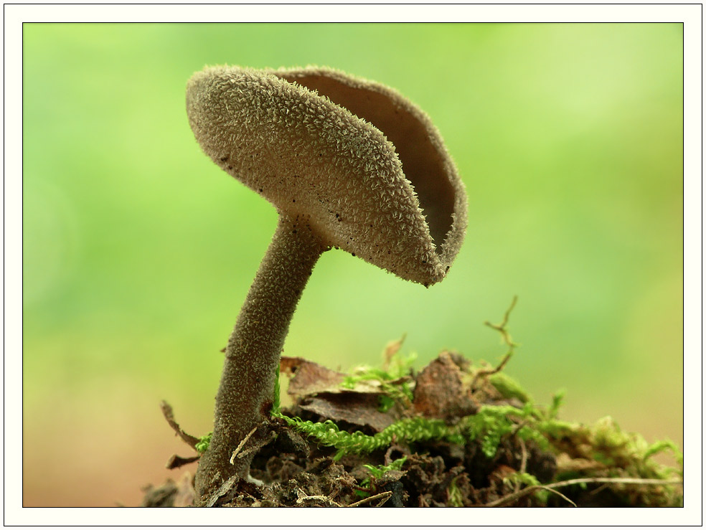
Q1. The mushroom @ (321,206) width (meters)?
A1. Roughly 0.024m.

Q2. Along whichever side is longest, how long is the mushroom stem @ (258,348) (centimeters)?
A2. Roughly 2.8cm.

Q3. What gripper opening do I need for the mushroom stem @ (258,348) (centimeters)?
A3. Roughly 0.5cm.

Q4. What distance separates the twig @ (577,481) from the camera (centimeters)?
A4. Roughly 8.0cm.

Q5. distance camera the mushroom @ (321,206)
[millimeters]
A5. Roughly 64mm.

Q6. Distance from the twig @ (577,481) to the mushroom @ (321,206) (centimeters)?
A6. Roughly 4.3cm.

